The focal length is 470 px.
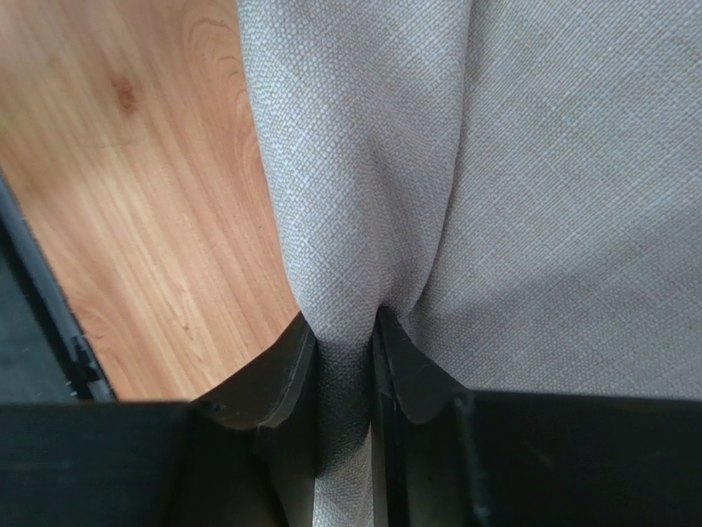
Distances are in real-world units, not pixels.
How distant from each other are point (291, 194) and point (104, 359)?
0.192 metres

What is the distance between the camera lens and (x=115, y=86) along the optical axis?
19.2 cm

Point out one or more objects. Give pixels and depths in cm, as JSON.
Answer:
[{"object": "napkin", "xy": [597, 165], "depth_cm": 11.3}, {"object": "bare wooden table", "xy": [157, 197], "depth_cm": 19.6}]

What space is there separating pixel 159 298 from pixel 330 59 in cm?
14.6

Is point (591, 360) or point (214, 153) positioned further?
point (214, 153)

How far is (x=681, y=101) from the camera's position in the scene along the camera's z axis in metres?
0.102

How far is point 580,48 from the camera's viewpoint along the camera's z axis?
0.358 ft

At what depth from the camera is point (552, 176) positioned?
11.9cm

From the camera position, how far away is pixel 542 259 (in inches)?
4.90

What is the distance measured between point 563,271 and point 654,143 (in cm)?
3.6

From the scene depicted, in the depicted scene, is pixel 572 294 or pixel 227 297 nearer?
pixel 572 294

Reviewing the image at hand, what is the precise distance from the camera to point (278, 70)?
0.357ft

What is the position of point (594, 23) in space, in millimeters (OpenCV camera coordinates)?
(55, -54, 107)

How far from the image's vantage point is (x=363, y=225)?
4.47 inches

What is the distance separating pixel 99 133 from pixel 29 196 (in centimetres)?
7.7

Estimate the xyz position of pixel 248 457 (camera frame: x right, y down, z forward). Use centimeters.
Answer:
(-1.1, 2.0, 4.8)

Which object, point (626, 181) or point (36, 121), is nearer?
point (626, 181)

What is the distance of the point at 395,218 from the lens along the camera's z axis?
0.418 feet
